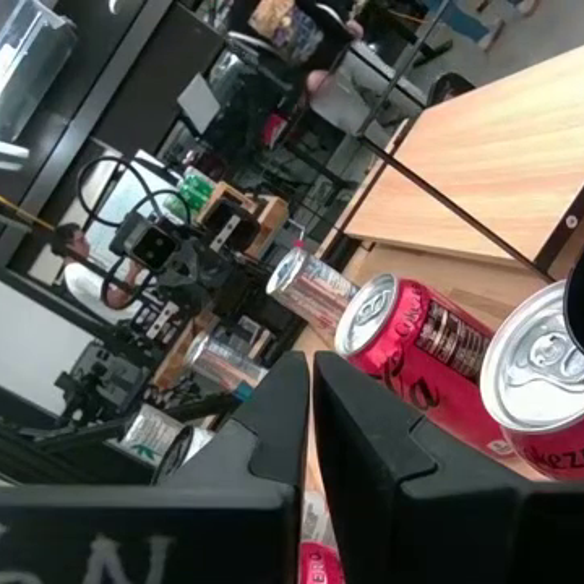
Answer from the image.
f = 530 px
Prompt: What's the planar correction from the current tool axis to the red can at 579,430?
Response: Right by 8cm and down by 4cm.

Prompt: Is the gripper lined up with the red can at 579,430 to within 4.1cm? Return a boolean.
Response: false

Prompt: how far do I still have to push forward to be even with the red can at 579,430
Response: About 3cm.

